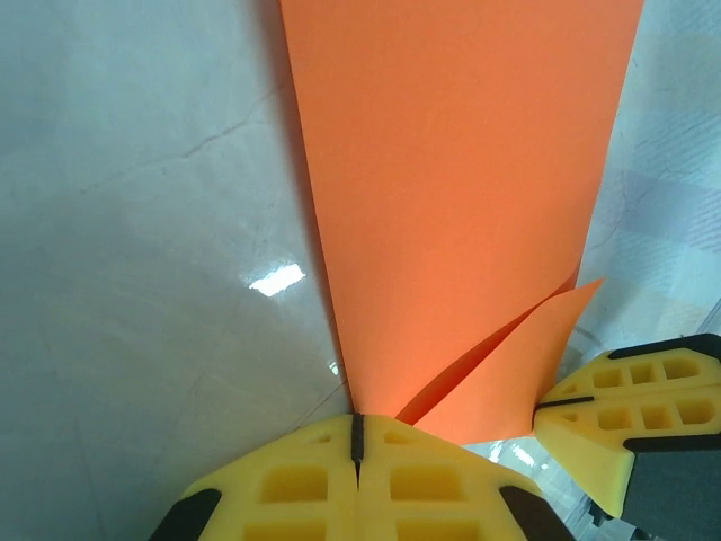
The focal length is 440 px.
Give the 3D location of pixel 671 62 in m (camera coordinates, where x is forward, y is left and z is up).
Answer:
(0.145, -0.106, 0.070)

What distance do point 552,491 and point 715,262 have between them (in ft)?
0.845

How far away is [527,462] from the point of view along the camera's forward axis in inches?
7.63

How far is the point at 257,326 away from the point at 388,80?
43mm

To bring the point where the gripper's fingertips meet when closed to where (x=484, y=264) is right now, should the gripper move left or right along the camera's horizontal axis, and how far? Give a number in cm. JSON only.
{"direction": "right", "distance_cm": 3.0}

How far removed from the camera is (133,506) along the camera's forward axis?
0.063m

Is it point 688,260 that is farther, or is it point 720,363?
point 688,260

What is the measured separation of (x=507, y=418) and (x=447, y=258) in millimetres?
85

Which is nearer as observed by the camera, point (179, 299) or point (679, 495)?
point (179, 299)

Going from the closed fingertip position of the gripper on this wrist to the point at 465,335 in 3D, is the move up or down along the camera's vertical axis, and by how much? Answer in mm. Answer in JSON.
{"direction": "up", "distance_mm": 19}

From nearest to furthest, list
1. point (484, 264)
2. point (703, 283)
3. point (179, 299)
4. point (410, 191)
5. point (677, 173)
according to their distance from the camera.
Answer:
point (179, 299) < point (410, 191) < point (484, 264) < point (677, 173) < point (703, 283)

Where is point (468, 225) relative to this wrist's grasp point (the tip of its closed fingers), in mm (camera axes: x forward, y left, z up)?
(3, -24, 45)

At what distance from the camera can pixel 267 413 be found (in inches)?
2.96

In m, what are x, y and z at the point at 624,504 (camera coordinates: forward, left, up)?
(0.150, -0.093, -0.080)

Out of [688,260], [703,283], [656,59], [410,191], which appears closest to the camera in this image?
[410,191]

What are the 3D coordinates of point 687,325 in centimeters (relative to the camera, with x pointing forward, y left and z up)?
(37.7, -28.7, -4.6)

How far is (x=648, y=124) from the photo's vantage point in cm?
15.0

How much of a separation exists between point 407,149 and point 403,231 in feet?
0.049

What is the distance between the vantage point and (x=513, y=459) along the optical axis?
0.178 m

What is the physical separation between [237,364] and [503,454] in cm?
13.6

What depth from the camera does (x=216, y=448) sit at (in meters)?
0.070

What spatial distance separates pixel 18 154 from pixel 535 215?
4.23 inches

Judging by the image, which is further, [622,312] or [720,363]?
[622,312]

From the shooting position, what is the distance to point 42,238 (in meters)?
0.045

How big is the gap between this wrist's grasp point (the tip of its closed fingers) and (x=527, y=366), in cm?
7.8

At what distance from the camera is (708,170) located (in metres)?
0.233

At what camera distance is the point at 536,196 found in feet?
0.366
